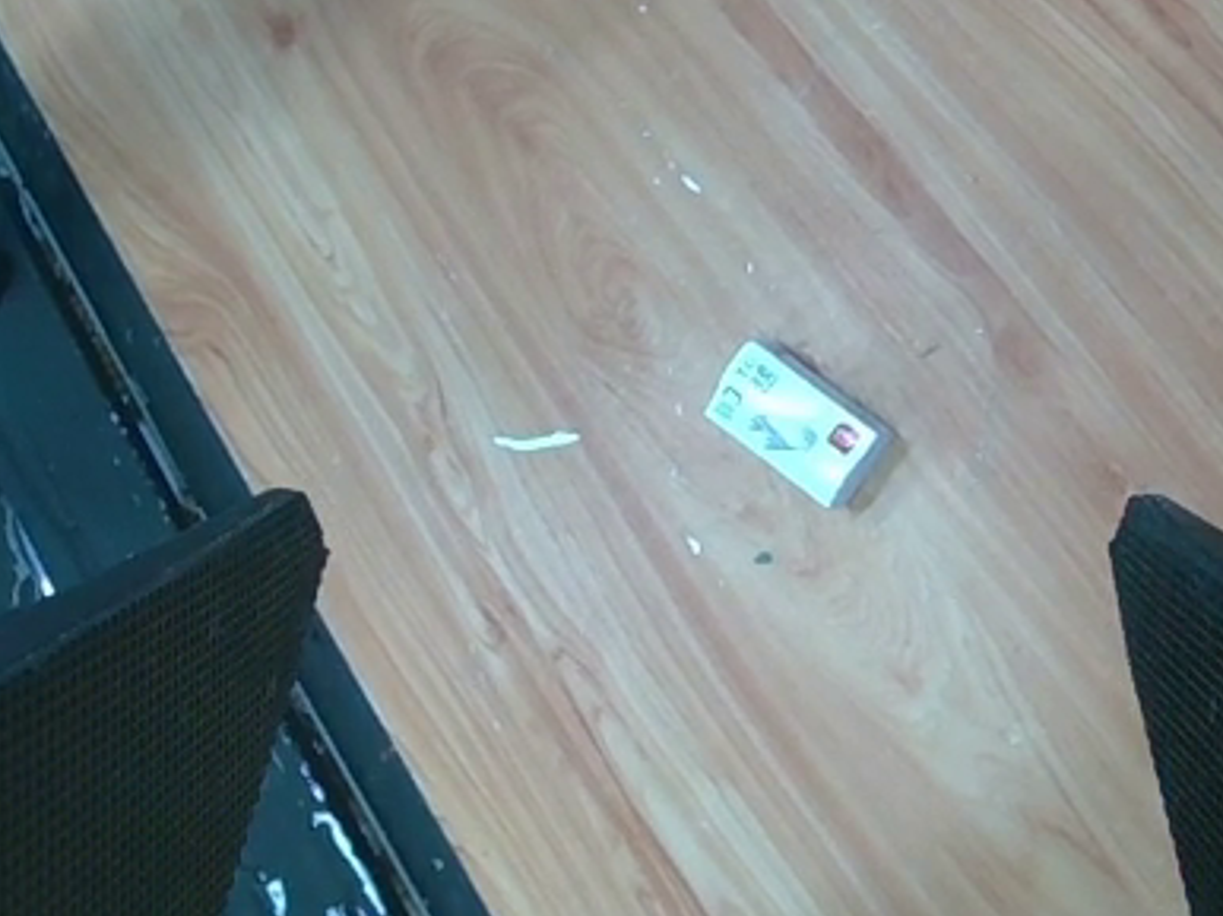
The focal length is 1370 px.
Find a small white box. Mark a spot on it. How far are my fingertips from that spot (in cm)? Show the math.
Where the fingertips would meet: pixel (712, 524), depth: about 14.9 cm
Small white box: pixel (812, 432), depth: about 43.6 cm
Forward = object depth - fingertip depth = 43.6 - 14.9 = 28.7 cm
Right of the fingertips: about 2.0 cm
Down from the fingertips: about 0.9 cm
Total distance = sqrt(forward^2 + right^2 + down^2) = sqrt(28.7^2 + 2.0^2 + 0.9^2) = 28.8 cm
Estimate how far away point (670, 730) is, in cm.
45.8
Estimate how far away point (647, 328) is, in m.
0.481
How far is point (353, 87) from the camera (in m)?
0.539
